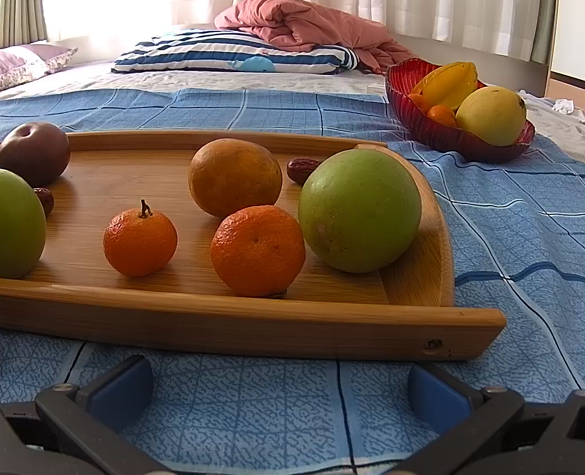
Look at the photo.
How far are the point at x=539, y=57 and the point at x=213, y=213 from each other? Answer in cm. 187.9
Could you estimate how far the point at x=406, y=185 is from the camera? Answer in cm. 18.3
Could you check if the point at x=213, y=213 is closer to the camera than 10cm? No.
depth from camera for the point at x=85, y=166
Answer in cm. 32.3
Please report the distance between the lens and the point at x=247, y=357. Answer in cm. 15.7
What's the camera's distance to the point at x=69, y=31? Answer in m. 1.462
